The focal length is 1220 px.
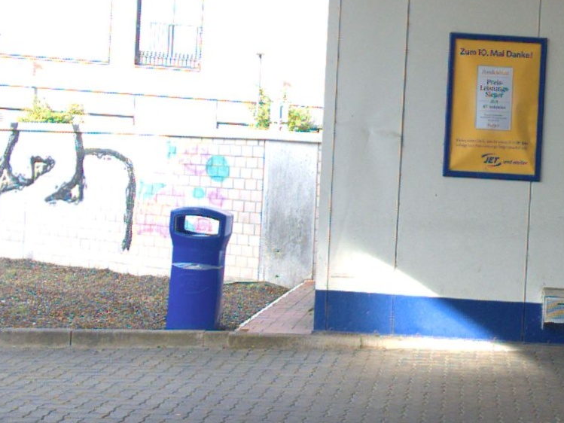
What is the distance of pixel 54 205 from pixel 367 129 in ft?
28.1

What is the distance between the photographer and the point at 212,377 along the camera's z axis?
8.17m

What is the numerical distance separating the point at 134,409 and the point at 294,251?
277 inches

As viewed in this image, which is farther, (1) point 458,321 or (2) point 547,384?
(1) point 458,321

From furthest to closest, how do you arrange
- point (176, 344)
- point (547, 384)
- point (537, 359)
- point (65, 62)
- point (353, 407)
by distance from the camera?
point (65, 62) → point (176, 344) → point (537, 359) → point (547, 384) → point (353, 407)

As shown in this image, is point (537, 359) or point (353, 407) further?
point (537, 359)

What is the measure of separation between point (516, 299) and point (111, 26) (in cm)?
3221

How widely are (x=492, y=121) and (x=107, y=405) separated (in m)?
3.54

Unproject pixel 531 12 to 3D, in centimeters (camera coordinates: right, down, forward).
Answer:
(188, -144, 903)

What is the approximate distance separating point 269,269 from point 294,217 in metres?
0.63

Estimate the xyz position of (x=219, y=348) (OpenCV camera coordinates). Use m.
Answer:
(-0.46, 0.98, 9.24)

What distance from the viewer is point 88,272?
52.3ft

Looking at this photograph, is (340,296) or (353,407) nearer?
(353,407)

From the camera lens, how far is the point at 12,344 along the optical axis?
960 centimetres

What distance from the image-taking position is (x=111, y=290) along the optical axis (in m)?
13.0

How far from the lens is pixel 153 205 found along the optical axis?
15.6 m

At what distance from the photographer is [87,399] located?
7.58 metres

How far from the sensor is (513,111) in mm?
9036

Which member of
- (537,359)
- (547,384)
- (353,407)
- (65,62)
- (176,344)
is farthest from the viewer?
(65,62)

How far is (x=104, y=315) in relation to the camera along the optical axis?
10.5 metres

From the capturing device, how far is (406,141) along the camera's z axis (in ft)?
30.1

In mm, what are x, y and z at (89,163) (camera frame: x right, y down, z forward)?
(-2491, -603, 16413)

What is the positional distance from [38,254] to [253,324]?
7903 mm
